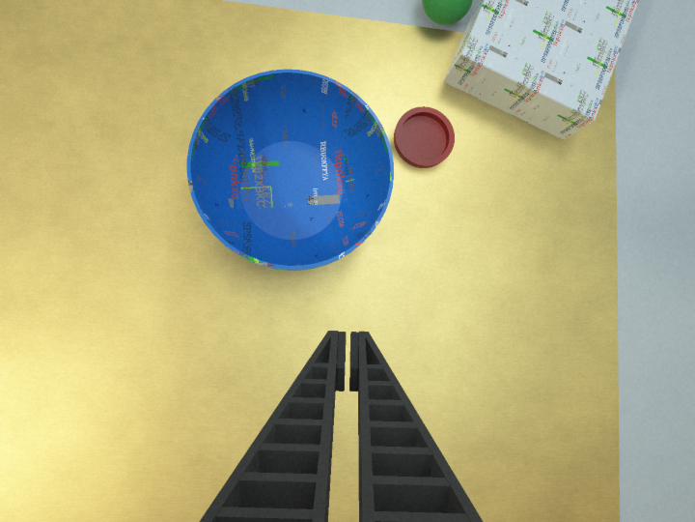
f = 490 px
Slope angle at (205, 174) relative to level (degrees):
70 deg
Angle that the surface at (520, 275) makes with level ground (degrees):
0 deg
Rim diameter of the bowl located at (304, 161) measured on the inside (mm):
138mm
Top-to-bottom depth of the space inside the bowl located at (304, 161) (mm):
61mm
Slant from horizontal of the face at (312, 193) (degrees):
0 deg
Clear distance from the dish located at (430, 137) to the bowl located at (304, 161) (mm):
37mm
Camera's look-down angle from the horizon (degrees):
80 deg
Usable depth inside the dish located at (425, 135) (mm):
7mm
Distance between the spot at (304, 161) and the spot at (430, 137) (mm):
112mm
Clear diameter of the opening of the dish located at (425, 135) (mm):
42mm
